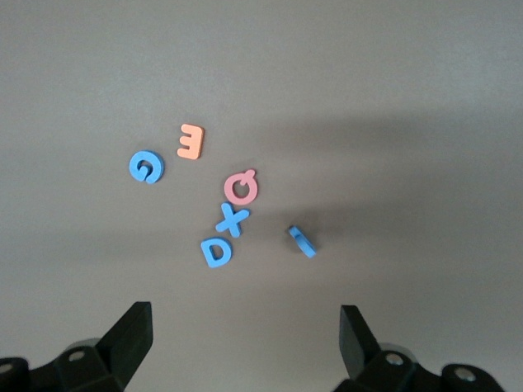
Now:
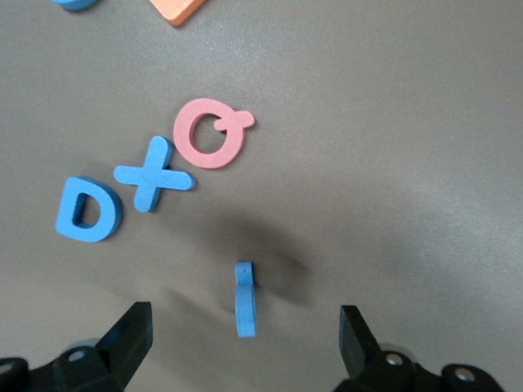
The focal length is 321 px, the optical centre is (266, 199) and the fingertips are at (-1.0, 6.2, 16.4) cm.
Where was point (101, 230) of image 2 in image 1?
[227, 255]
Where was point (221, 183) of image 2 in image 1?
[259, 203]
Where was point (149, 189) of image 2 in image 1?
[234, 226]
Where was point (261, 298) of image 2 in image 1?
[309, 236]
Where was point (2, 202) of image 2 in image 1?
[182, 271]
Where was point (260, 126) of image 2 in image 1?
[258, 170]
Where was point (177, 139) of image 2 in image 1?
[230, 199]
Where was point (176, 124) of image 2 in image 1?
[226, 193]
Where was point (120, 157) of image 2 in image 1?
[214, 221]
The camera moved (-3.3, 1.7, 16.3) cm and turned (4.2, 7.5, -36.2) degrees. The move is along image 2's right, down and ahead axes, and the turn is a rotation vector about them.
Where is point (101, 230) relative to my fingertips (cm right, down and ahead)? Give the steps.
Match in image 1: (227, 255)
Lens distortion: small
With the camera's turn undone = (227, 255) rotated by (-4.2, -7.5, 36.2) degrees = (151, 231)
Parallax in x = 151 − 101 = 50 px
Pixels from centre = 151 − 266 = -115 px
Depth = (focal length × move right − pixels from centre × move ahead) ÷ parallax = (321 × (-3.3) − (-115) × 16.3) ÷ 50 = (-1059.3 − (-1874.5)) ÷ 50 = 815.2 ÷ 50 = 16.3 cm
Right of the camera = (x − centre x) × depth ÷ focal length = (101 − 266) × 16.3 ÷ 321 = -8.4 cm
Down from the camera = (y − centre y) × depth ÷ focal length = (230 − 199) × 16.3 ÷ 321 = 1.6 cm
Offset = (right, down, depth) − fingertips = (-8.4, 1.6, 16.3) − (-1.0, 6.2, 16.4) = (-7.4, -4.6, -0.1) cm
Is that point where the fingertips would close? no
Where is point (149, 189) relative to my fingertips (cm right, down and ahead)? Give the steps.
Match in image 1: (234, 226)
Lens distortion: small
With the camera's turn undone = (234, 226) rotated by (-4.2, -7.5, 36.2) degrees = (176, 211)
Parallax in x = 176 − 149 = 27 px
Pixels from centre = 176 − 266 = -90 px
Depth = (focal length × move right − pixels from centre × move ahead) ÷ parallax = (321 × (-3.3) − (-90) × 16.3) ÷ 27 = (-1059.3 − (-1467)) ÷ 27 = 407.7 ÷ 27 = 15.1 cm
Right of the camera = (x − centre x) × depth ÷ focal length = (149 − 266) × 15.1 ÷ 321 = -5.5 cm
Down from the camera = (y − centre y) × depth ÷ focal length = (189 − 199) × 15.1 ÷ 321 = -0.5 cm
Offset = (right, down, depth) − fingertips = (-5.5, -0.5, 15.1) − (-1.0, 6.2, 16.4) = (-4.5, -6.7, -1.3) cm
Is that point where the fingertips would close? no
